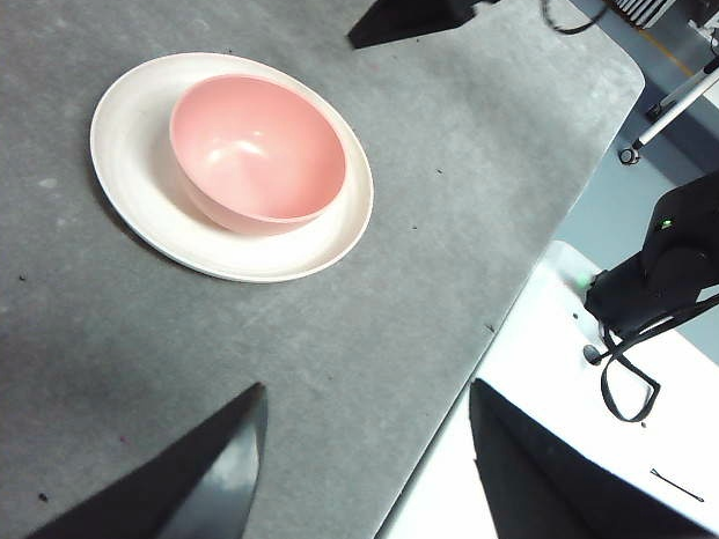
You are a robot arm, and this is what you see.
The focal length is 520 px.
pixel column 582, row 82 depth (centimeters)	71.6
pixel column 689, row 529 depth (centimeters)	6.7
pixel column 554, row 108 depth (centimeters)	65.1
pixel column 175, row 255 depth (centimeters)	33.5
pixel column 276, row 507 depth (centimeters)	30.4
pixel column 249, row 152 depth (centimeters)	41.1
